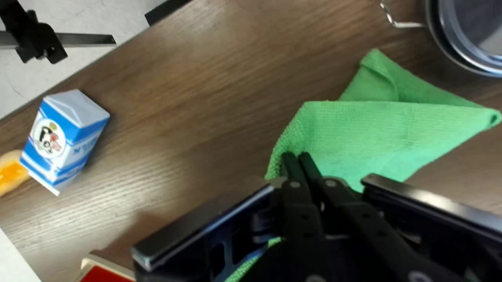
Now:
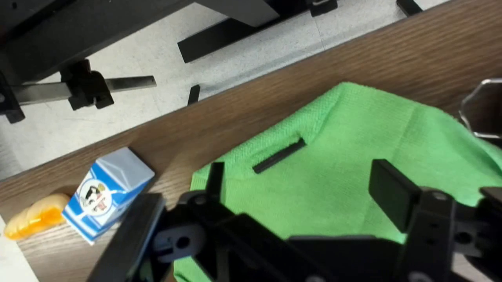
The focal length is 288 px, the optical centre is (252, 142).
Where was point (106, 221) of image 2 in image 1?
[65, 164]
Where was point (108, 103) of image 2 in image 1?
[61, 56]
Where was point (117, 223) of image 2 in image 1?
[81, 172]
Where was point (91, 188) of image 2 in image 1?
[44, 128]
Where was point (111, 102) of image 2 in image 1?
[64, 54]
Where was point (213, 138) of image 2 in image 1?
[162, 70]
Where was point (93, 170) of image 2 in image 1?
[43, 109]
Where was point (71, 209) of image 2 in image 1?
[28, 155]
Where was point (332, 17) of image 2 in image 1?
out of view
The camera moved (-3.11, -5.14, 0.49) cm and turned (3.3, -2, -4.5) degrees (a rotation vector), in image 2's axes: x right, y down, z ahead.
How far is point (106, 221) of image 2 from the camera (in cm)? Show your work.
Same point in image 1: (65, 164)
Lens distortion: small
Without the rotation = (65, 164) rotated by (-3.3, 2, 4.5) degrees = (76, 166)
Parallax in y = 166 − 221 = -55 px
Pixels from centre = 166 − 142 = 24 px
Depth = (focal length × move down − pixels from centre × move ahead) ÷ parallax = (288 × (-5.14) − 24 × 0.49) ÷ (-55) = (-1480.32 − 11.76) ÷ (-55) = -1492.08 ÷ (-55) = 27.1 cm
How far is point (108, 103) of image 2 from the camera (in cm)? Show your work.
Same point in image 1: (61, 56)
Lens distortion: small
Without the rotation = (61, 56) rotated by (-3.3, 2, 4.5) degrees = (84, 62)
Parallax in y = 62 − 103 = -41 px
Pixels from centre = 62 − 142 = -80 px
Depth = (focal length × move down − pixels from centre × move ahead) ÷ parallax = (288 × (-5.14) − (-80) × 0.49) ÷ (-41) = (-1480.32 − (-39.2)) ÷ (-41) = -1441.12 ÷ (-41) = 35.1 cm
